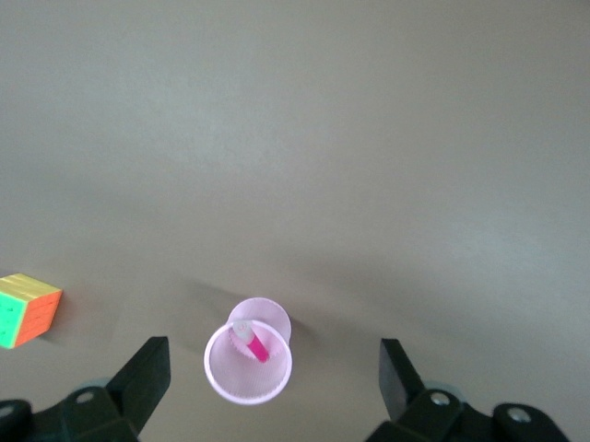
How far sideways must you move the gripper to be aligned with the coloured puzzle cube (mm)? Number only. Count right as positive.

-302

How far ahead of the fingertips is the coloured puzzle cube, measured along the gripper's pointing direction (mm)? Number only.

242

